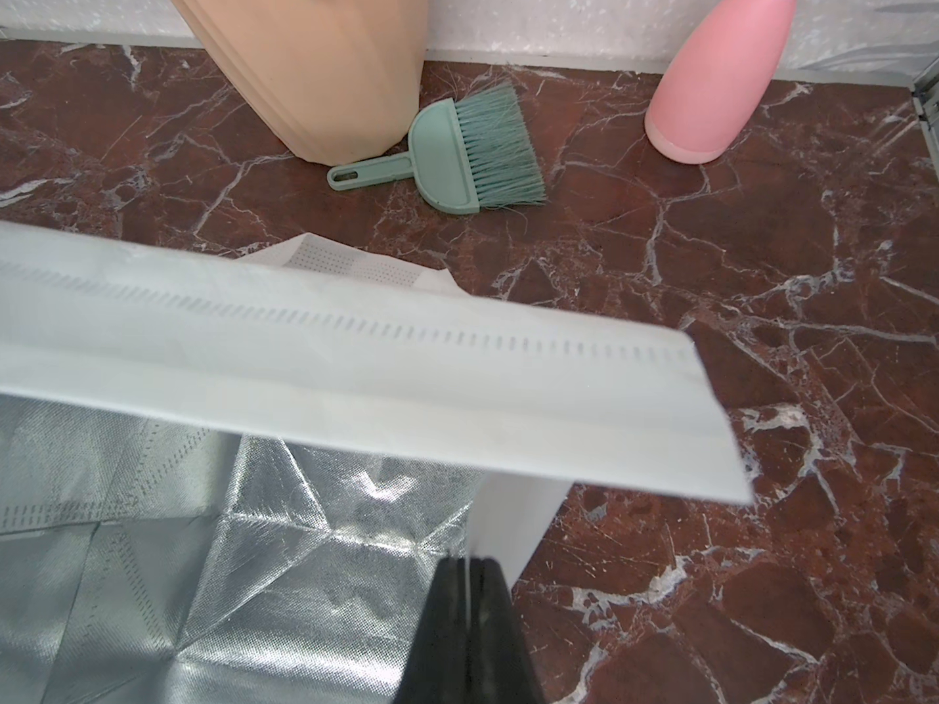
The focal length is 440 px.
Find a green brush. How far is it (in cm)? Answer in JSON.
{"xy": [473, 167], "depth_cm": 41.6}
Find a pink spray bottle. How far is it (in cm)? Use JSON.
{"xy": [718, 77], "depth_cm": 35.6}
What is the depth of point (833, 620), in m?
0.305
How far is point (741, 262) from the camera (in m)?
0.394
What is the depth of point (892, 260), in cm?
39.4
